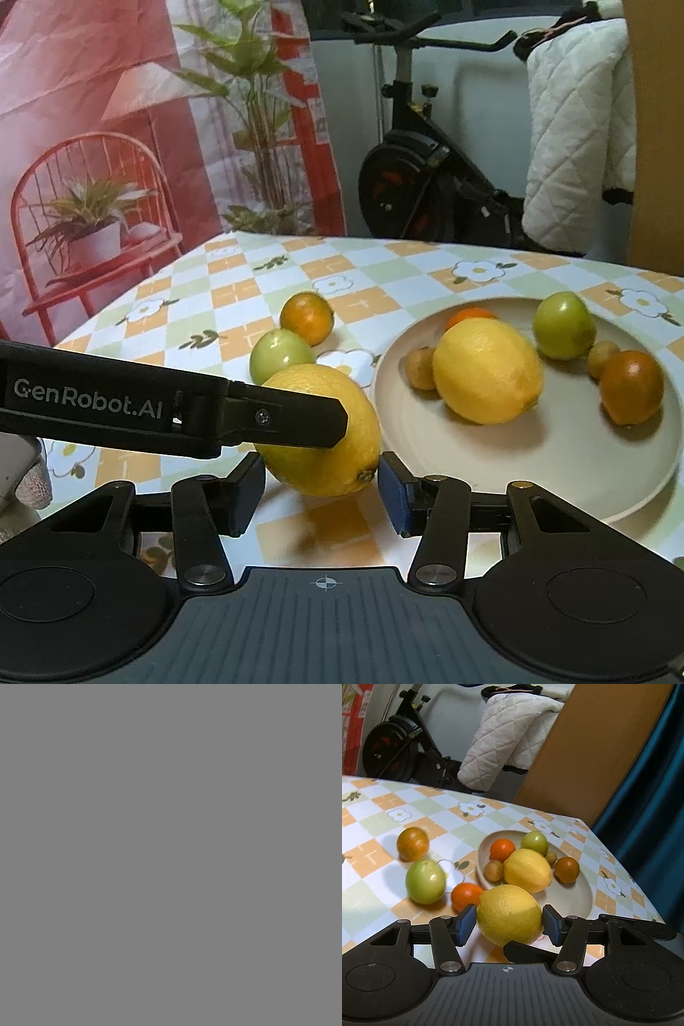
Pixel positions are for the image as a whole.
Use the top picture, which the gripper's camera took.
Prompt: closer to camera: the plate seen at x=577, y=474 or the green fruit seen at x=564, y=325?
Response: the plate

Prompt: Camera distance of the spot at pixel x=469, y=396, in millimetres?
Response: 197 mm

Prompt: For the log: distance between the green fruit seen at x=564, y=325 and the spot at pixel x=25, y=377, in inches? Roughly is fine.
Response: 11 in

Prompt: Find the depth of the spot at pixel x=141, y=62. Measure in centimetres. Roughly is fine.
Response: 68 cm

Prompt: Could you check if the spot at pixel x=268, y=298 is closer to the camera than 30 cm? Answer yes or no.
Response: no

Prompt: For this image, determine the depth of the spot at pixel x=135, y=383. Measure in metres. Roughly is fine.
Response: 0.07 m

